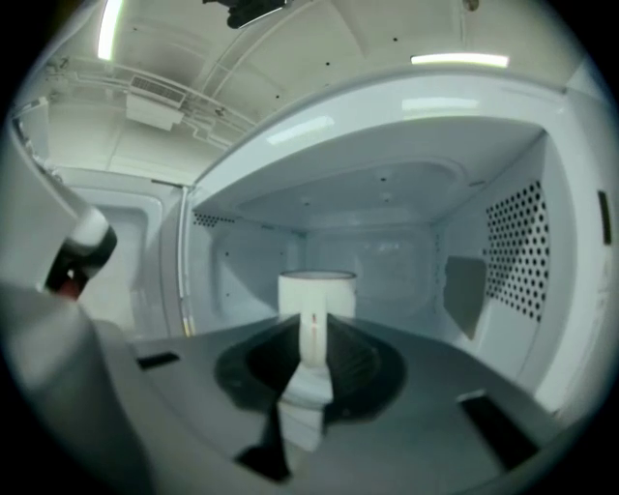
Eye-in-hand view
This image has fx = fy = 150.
(1) In this picture, how far from the camera is the white cup at (318, 293)? Answer in a sentence.
Solution: The white cup at (318, 293) lies at roughly 10.6 cm from the camera.
(2) How far is the point at (326, 354) from me, looking through this camera? Answer in a sentence.
Solution: The camera sees the point at (326, 354) at a depth of 9.8 cm.
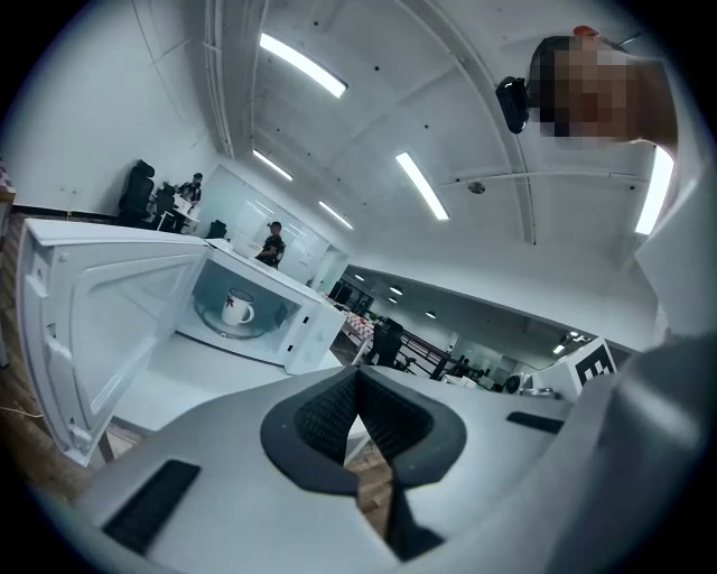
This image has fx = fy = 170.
(3) In this picture, how far from the camera is the point at (482, 309)? Answer in a sentence.
Solution: The point at (482, 309) lies at roughly 464.8 cm from the camera.
(4) How far is the point at (500, 314) from me, looking through this camera? Answer in a sentence.
Solution: The camera sees the point at (500, 314) at a depth of 428.3 cm.
